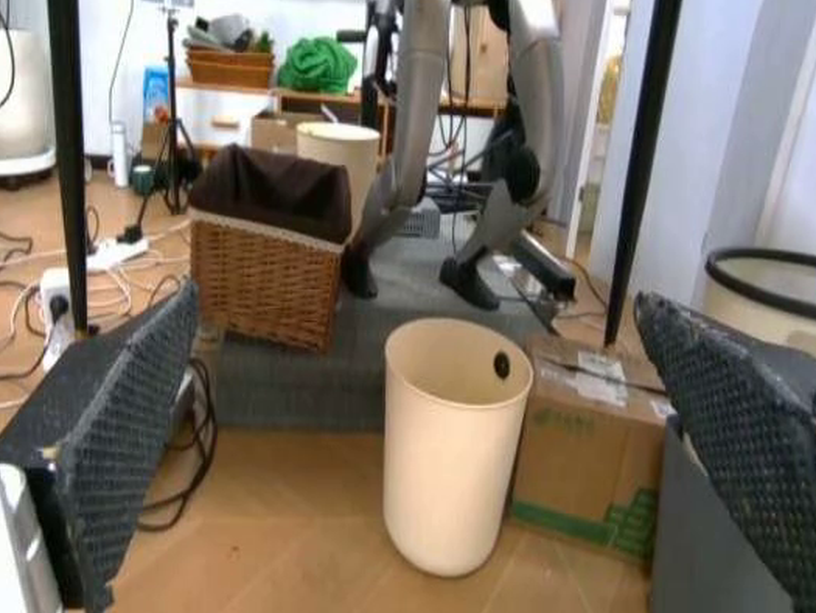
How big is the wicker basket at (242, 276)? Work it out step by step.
Real size: about 28.7 cm
Edges: (192, 265), (334, 298)
Apparent size = sqrt((334 - 192)^2 + (298 - 265)^2) = 146 px
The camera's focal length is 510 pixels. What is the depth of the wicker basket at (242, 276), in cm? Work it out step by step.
Depth = focal length * real size / apparent size = 510 * 28.7 / 146 = 100.3 cm
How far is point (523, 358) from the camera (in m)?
0.797
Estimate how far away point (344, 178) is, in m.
1.325
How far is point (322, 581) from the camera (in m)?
0.768
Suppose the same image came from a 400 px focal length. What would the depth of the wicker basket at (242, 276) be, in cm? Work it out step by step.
Depth = focal length * real size / apparent size = 400 * 28.7 / 146 = 78.6 cm
